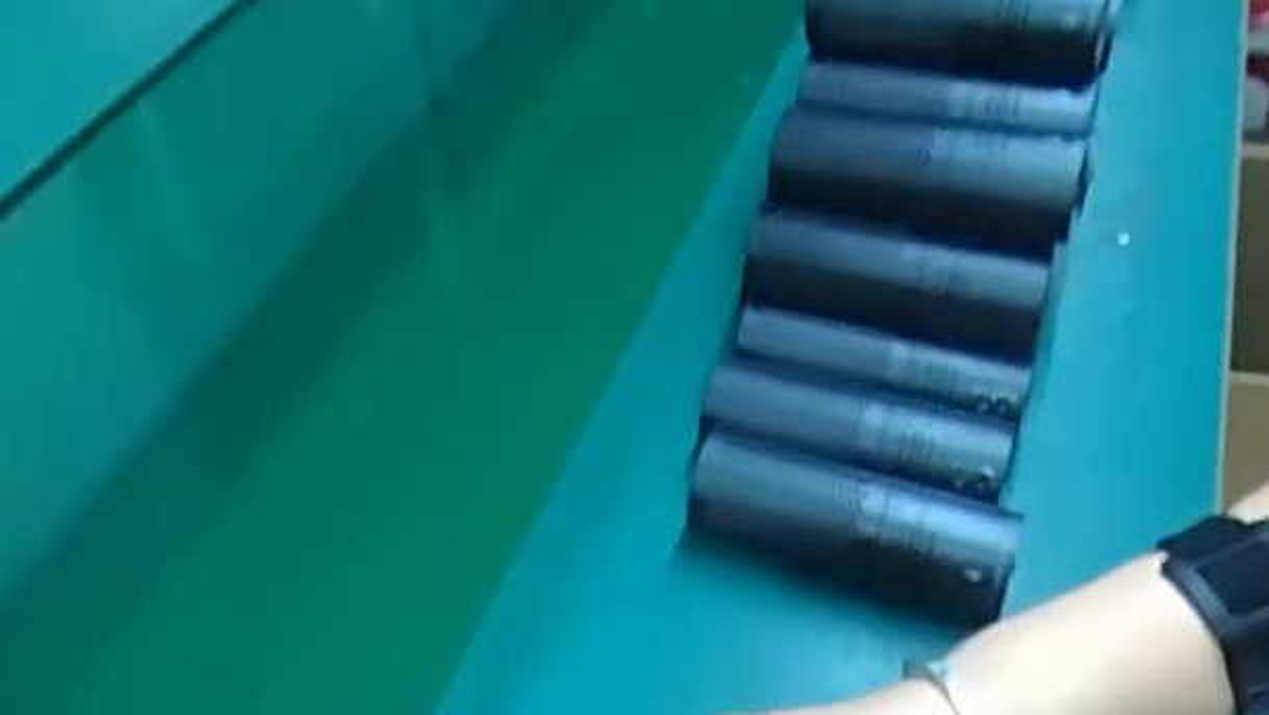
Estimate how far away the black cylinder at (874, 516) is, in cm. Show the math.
Edges: (690, 472), (1010, 578)
Physical size ≈ 17.4 cm
Size in the image = sqrt((1010 - 690)^2 + (578 - 472)^2) = 337 px
Focal length ≈ 1210 px
Depth = focal length * physical size / size in the image = 1210 * 17.4 / 337 = 62.5 cm
